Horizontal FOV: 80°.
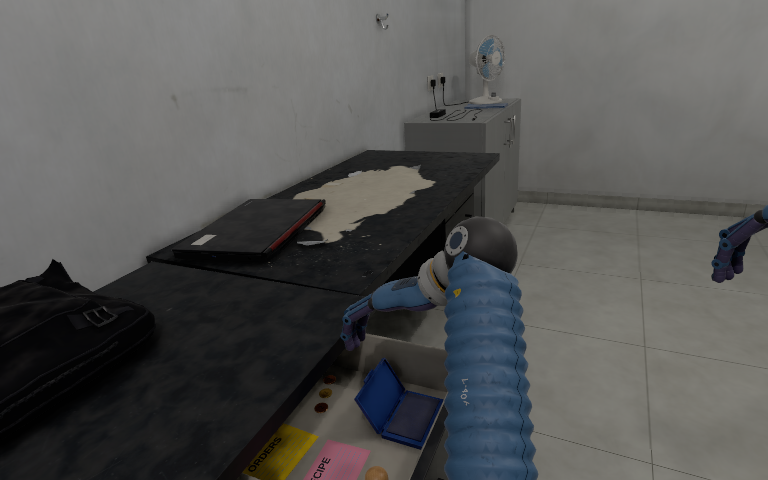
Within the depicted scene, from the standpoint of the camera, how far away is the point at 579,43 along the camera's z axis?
2.970 m

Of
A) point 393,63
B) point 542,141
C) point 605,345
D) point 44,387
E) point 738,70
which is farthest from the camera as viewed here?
point 542,141

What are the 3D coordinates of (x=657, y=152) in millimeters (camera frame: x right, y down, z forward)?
(1801, -576, 3015)

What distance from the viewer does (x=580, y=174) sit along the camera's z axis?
3274 mm

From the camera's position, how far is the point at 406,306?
0.602 meters

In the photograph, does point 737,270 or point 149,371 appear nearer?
point 737,270

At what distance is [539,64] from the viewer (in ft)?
10.227

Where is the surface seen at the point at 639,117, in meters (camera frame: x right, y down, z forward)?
(1.664, -0.798, 2.983)

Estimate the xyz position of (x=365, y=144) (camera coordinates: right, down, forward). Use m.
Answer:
(-0.085, -0.440, 2.110)

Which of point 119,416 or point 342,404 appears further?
point 342,404

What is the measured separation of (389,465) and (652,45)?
3.084m

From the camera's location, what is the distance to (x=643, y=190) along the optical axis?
3.138 metres

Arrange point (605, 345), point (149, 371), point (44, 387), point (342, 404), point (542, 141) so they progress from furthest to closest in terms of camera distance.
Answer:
point (542, 141)
point (605, 345)
point (342, 404)
point (149, 371)
point (44, 387)

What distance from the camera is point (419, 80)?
2600mm

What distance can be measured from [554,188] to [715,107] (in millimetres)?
1056

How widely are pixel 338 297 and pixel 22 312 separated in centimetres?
49.0

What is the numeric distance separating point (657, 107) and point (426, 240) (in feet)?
7.116

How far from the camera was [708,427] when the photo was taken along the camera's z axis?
144.9 cm

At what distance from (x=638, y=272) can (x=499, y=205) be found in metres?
0.823

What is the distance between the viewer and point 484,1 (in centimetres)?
311.5

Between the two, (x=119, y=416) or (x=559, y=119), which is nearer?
(x=119, y=416)

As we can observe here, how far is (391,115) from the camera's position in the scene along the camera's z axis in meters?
2.322

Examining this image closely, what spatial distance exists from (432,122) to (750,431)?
1.783 meters
